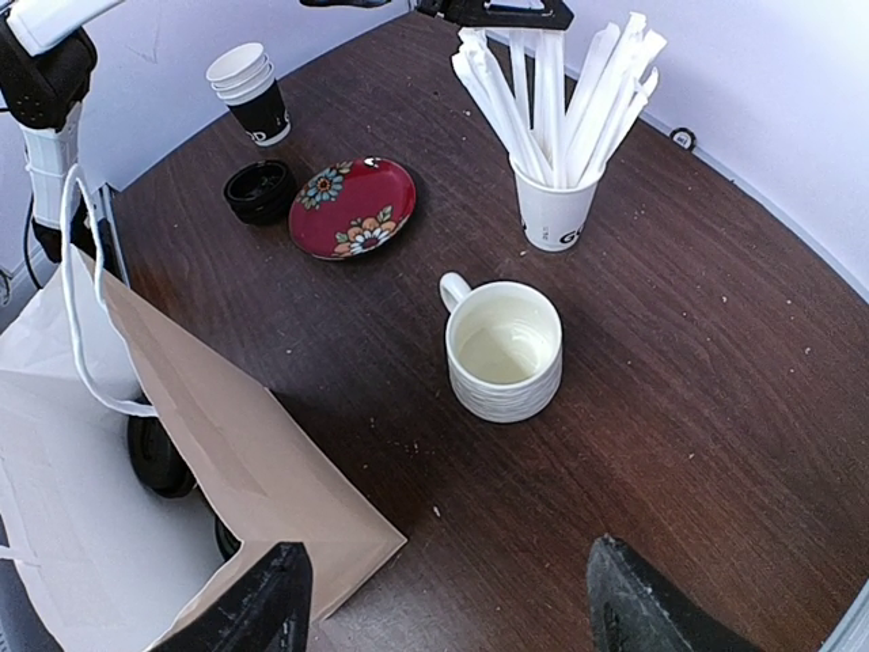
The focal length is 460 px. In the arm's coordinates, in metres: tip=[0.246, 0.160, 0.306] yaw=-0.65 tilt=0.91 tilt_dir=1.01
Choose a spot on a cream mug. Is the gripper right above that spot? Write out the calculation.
Cream mug: at (505, 351)
Spot straight below the gripper: (489, 555)
Offset right in the image ≈ 0.024 m
Offset up in the image ≈ 0.179 m
Image right, in the arm's axes = (cos(yaw), sin(yaw)) = (cos(-0.65), sin(-0.65)) = (0.796, -0.605)
Image up, in the arm's axes = (-sin(yaw), cos(yaw)) = (0.605, 0.796)
Move = offset right × image right + offset up × image up = 0.024 × (0.796, -0.605) + 0.179 × (0.605, 0.796) = (0.127, 0.128) m
Goal = tip + move = (0.246, 0.160) + (0.127, 0.128) = (0.373, 0.288) m
Distance to move = √(0.127² + 0.128²) = 0.180 m
Lined up (within 0.02 m)? 0.180 ≥ 0.02, so no
